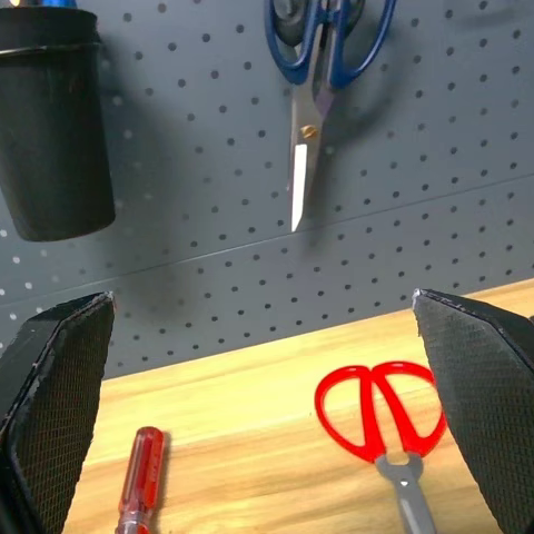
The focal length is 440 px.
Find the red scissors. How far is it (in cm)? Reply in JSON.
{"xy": [416, 516], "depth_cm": 23.5}
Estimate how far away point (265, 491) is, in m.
0.28
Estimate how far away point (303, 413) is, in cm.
33.3
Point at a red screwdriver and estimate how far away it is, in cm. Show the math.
Location: (139, 495)
Opposite edges: (126, 478), (158, 486)
Size in the image = sqrt((158 - 126)^2 + (486 - 478)^2) = 33 px
True size ≈ 2.2 cm
Depth = focal length * true size / size in the image = 440 * 2.2 / 33 = 29.3 cm
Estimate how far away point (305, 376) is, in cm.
36.3
